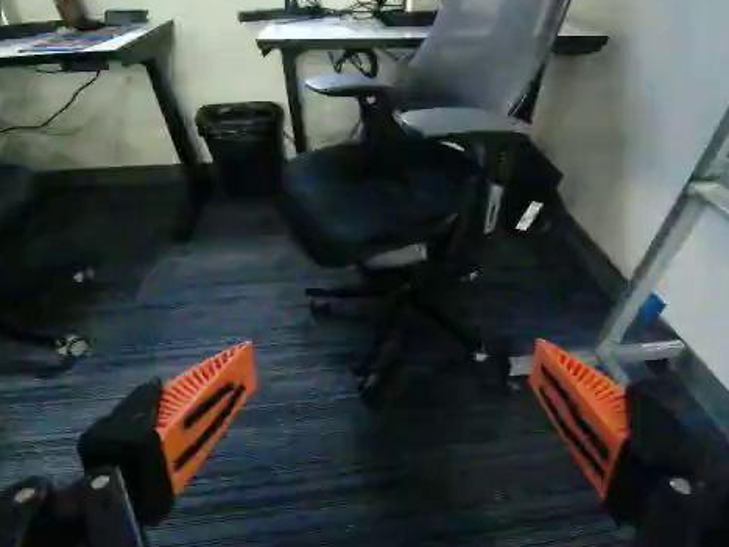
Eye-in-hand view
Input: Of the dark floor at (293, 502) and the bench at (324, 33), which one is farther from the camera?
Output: the bench
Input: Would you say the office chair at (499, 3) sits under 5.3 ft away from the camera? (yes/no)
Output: yes
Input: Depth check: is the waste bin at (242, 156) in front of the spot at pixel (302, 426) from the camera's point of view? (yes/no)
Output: no
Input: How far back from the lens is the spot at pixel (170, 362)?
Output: approx. 3.9 ft
